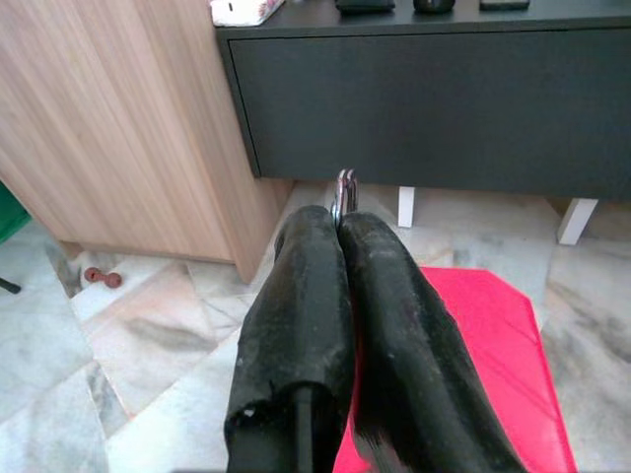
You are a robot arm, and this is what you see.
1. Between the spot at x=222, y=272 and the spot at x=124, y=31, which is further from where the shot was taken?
The spot at x=222, y=272.
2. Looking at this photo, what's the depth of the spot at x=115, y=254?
About 116.4 cm.
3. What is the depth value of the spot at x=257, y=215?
About 102.6 cm.
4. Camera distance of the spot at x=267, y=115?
About 85.2 cm.
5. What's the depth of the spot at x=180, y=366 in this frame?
About 88.6 cm.
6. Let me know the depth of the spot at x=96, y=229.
About 101.6 cm.
